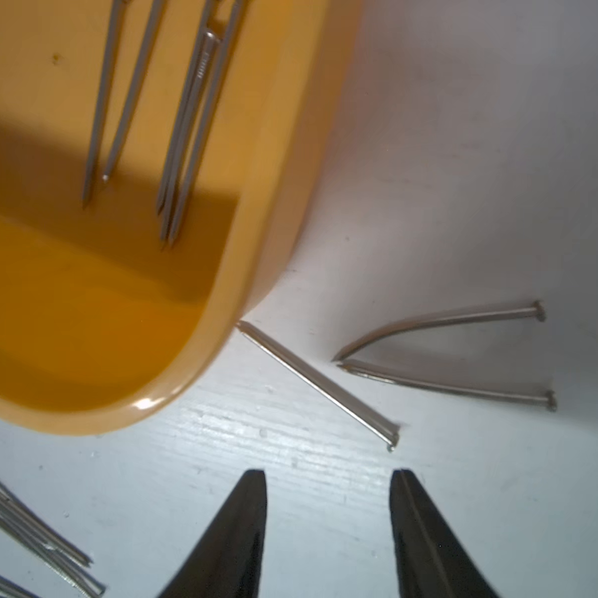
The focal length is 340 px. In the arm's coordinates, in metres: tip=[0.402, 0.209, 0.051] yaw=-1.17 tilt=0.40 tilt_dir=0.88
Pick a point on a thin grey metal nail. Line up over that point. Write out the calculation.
Thin grey metal nail: at (370, 418)
Going straight down, the gripper lands at: (346, 420)
Offset right in the image ≈ 0.009 m
Offset up in the image ≈ 0.001 m
Image right, in the arm's axes = (cos(yaw), sin(yaw)) = (cos(-1.17), sin(-1.17)) = (0.390, -0.921)
Image up, in the arm's axes = (-sin(yaw), cos(yaw)) = (0.921, 0.390)
Move = offset right × image right + offset up × image up = 0.009 × (0.390, -0.921) + 0.001 × (0.921, 0.390) = (0.004, -0.008) m
Goal = tip + move = (0.402, 0.209) + (0.004, -0.008) = (0.406, 0.201) m
Distance to move = √(0.004² + (-0.008)²) = 0.009 m
Lined up already (within 0.02 m)? 0.009 < 0.02, so yes
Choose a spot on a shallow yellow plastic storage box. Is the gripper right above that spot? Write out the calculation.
Shallow yellow plastic storage box: at (31, 297)
Going straight down, the gripper lands at: (346, 420)
Offset right in the image ≈ -0.099 m
Offset up in the image ≈ 0.048 m
Image right, in the arm's axes = (cos(yaw), sin(yaw)) = (cos(-1.17), sin(-1.17)) = (0.390, -0.921)
Image up, in the arm's axes = (-sin(yaw), cos(yaw)) = (0.921, 0.390)
Move = offset right × image right + offset up × image up = -0.099 × (0.390, -0.921) + 0.048 × (0.921, 0.390) = (0.006, 0.110) m
Goal = tip + move = (0.402, 0.209) + (0.006, 0.110) = (0.408, 0.319) m
Distance to move = √(0.006² + 0.110²) = 0.110 m
Lined up (within 0.02 m)? 0.110 ≥ 0.02, so no
